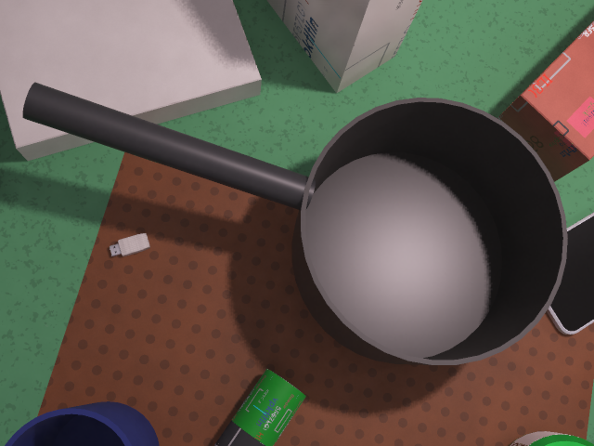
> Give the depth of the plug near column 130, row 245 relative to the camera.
47.2 centimeters.
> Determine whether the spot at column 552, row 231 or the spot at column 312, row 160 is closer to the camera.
The spot at column 552, row 231.
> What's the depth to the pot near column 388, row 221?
49.6 centimeters.
